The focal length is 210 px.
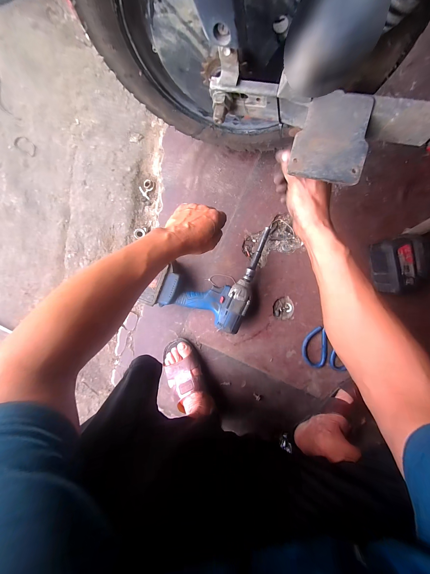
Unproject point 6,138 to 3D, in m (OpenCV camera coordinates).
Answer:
(-0.584, -0.416, 0.600)

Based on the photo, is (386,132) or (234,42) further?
(386,132)

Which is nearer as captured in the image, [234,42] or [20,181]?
[234,42]

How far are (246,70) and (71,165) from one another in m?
0.544

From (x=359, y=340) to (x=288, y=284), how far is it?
26.8 centimetres

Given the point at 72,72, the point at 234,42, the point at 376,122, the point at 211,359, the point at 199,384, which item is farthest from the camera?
the point at 72,72

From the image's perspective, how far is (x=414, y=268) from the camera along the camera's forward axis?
0.426 meters

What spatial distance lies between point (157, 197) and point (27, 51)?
1.890 feet

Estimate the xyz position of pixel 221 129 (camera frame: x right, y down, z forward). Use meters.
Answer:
(0.013, -0.301, 0.410)

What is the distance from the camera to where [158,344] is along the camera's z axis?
545mm

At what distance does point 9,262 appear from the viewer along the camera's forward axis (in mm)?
642

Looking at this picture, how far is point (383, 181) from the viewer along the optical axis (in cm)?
48.4

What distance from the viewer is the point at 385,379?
23.4 cm

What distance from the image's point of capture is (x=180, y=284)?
516 mm

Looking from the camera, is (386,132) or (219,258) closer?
(386,132)

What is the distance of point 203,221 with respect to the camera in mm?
327

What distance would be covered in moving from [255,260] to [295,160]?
26.0 cm

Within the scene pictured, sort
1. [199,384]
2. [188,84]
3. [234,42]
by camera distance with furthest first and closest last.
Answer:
[199,384] → [188,84] → [234,42]

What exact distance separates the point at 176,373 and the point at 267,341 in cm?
23.1

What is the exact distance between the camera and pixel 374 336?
0.810 feet

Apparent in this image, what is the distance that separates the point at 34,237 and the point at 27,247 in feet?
0.121

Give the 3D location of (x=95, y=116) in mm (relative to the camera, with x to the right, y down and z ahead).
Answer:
(-302, -431, 540)

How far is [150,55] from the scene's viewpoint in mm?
299
